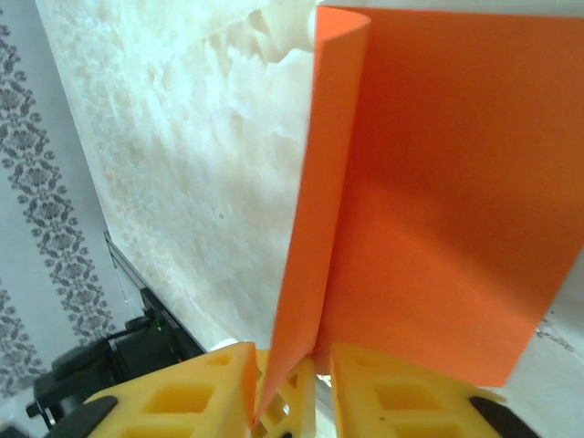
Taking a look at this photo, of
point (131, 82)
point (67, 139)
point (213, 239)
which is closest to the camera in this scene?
point (213, 239)

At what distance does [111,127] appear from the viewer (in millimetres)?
367

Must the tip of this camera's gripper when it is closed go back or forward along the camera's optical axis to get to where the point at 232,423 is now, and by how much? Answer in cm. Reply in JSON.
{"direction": "back", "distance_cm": 2.7}

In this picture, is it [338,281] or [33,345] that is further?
[33,345]

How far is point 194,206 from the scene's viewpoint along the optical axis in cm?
25.8

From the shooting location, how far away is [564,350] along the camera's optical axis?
0.304ft

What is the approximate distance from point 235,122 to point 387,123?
9.2cm

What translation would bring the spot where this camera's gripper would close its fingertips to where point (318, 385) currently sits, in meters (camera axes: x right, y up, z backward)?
(0.013, -0.054, -0.102)

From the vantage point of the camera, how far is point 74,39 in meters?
0.38

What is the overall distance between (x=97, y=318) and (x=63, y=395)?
38.8 cm

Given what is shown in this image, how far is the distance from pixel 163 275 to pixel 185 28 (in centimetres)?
27.8

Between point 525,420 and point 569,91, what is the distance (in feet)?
0.31

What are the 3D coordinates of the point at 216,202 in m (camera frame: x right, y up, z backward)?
(-0.048, 0.013, -0.227)

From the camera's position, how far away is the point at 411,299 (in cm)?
12.6

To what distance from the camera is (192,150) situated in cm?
22.9

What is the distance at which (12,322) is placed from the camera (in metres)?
0.60

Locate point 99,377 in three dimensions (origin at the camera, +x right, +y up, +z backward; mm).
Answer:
(-193, -155, -356)

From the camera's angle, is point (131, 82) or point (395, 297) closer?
point (395, 297)

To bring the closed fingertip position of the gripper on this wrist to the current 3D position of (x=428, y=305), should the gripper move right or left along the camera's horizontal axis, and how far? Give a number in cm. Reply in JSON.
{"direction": "right", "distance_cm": 4.6}

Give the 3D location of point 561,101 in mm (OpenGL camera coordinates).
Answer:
(58, 26, -76)

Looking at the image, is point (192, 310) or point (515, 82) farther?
point (192, 310)

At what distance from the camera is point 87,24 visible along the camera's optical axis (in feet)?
1.06

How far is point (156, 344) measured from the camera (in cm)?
40.5

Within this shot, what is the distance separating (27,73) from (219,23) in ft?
1.70

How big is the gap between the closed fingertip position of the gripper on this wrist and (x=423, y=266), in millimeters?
53

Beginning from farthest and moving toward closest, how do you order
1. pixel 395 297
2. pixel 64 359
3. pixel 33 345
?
1. pixel 33 345
2. pixel 64 359
3. pixel 395 297

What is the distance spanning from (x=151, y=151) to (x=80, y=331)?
0.55m
